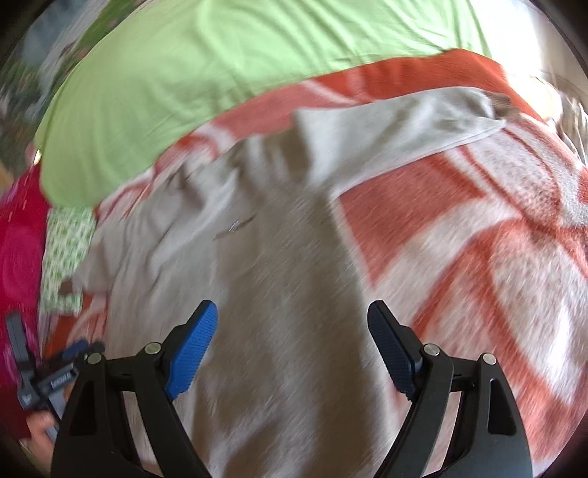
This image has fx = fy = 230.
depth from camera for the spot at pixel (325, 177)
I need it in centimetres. approx. 27.8 centimetres
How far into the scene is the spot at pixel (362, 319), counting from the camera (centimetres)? approx. 17.7 centimetres
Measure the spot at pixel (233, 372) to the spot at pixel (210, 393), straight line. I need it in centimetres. approx. 4.3 centimetres
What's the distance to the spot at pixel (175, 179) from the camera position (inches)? approx. 15.9 inches
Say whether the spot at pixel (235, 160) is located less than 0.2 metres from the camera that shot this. no
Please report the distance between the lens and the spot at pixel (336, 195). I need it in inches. approx. 10.5 inches
